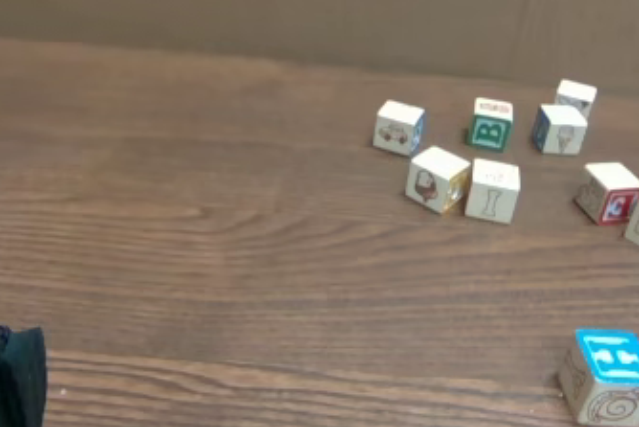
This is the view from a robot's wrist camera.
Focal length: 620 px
Locate the blue-topped cube and estimate the distance from the camera (inches).
(x=609, y=370), 11.0 in
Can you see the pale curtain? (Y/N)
N
